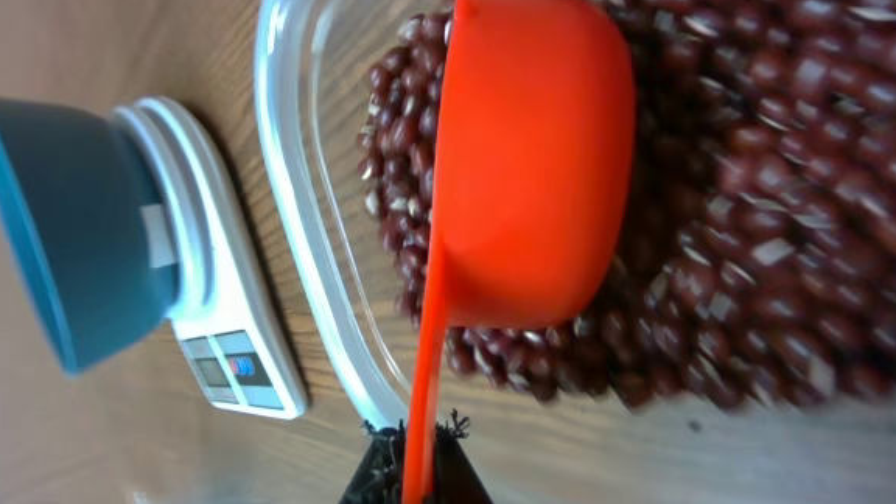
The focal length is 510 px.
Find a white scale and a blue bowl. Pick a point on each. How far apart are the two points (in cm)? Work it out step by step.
White scale: at (226, 327), depth ~ 31.8 cm
Blue bowl: at (70, 185), depth ~ 24.5 cm
Difference across the image ~ 9.1 cm
Depth difference = 31.8 - 24.5 = 7.3 cm
Straight-line distance = sqrt(difference across the image**2 + depth difference**2) = sqrt(9.1**2 + 7.3**2) = 11.7 cm
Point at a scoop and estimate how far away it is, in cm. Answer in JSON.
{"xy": [534, 140], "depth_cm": 8.2}
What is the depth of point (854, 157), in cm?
7.7
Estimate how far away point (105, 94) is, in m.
0.45
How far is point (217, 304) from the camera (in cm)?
31.6
